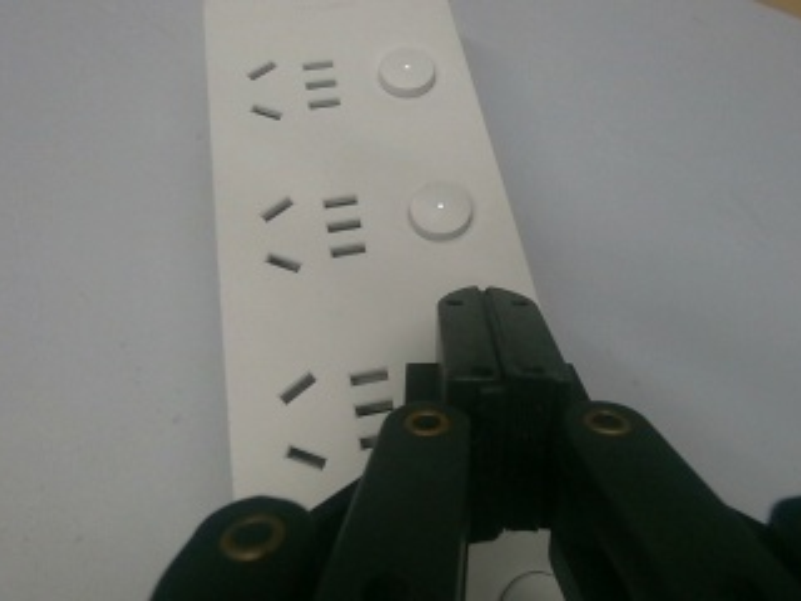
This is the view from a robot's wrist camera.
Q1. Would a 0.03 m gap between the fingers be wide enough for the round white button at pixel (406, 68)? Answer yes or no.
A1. yes

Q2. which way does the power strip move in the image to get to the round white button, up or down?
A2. up

